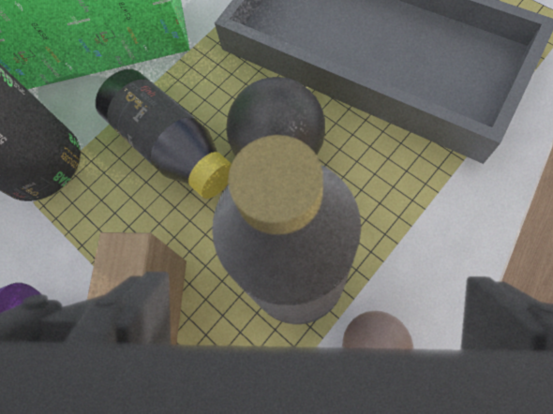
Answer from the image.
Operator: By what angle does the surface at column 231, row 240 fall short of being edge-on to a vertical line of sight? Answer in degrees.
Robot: 30
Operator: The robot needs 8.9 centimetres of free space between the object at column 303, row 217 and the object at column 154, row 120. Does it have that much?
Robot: No
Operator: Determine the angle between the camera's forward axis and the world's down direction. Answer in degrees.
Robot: 20
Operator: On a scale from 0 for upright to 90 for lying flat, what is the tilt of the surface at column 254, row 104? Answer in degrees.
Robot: 70
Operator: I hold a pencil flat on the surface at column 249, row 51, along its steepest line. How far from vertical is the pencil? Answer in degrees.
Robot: 0
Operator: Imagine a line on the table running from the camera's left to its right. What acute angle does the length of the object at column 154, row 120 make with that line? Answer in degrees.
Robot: 43
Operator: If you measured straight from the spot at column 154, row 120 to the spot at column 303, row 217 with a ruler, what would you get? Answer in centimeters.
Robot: 18.6
